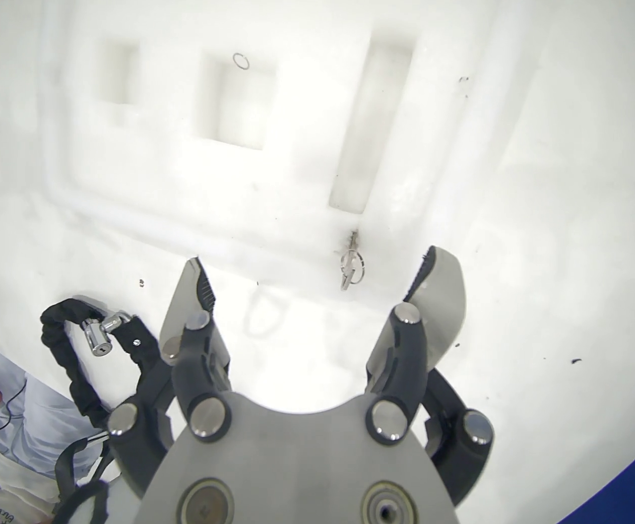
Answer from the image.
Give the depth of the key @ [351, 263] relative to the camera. Estimated at 6.3in.
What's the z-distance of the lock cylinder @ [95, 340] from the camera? That's 9.4in.
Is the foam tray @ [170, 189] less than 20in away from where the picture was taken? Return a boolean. true
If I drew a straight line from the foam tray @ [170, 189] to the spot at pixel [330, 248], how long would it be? Just about 5.0in.
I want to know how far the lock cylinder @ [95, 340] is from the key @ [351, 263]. That's roughly 11.1in.
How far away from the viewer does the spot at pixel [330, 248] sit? It's roughly 6.4in from the lens.
